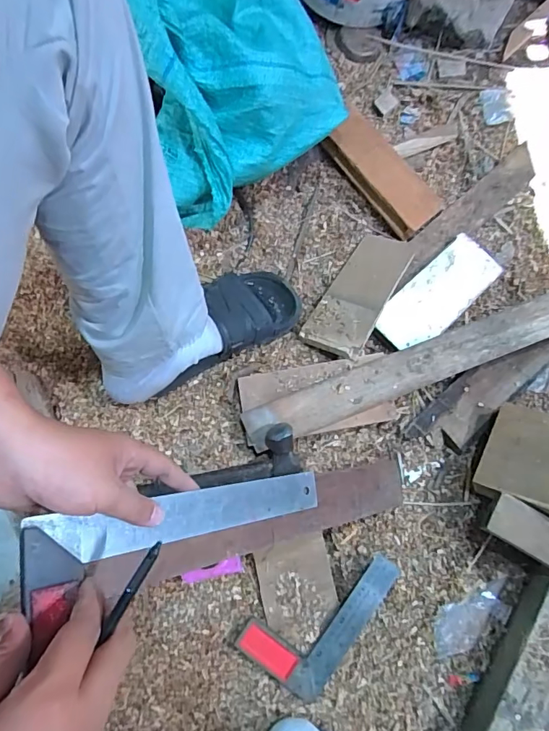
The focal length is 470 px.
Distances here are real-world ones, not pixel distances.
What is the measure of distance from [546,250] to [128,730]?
923mm

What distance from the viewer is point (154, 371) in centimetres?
60.4

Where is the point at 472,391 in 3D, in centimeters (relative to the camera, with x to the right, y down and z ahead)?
(28.7, 3.8, 68.2)

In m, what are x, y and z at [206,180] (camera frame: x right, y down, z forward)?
(-0.091, -0.248, 0.635)

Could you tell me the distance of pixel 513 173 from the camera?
797 mm

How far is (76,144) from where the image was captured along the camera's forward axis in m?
0.360

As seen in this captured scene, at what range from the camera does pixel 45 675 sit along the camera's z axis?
0.250m

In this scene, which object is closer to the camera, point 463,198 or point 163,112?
point 163,112

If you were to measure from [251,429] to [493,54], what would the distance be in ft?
2.595

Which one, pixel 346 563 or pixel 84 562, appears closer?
pixel 84 562

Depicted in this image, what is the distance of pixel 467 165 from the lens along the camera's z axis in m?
0.802

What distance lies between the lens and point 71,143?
0.354 metres

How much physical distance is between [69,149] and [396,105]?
2.183ft

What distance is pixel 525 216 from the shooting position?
79.1 cm

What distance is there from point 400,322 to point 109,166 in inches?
18.27

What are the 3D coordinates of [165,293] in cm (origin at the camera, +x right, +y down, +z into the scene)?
(-12.2, -8.1, 52.5)

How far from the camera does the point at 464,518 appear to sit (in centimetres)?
63.7

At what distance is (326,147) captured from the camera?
0.746 meters

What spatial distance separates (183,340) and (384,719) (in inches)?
21.33

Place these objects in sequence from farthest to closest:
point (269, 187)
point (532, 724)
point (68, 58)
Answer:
point (269, 187), point (532, 724), point (68, 58)

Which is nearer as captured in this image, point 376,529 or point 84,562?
point 84,562

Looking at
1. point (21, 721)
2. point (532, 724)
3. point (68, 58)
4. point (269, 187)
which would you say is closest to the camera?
point (21, 721)

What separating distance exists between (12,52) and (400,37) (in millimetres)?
810
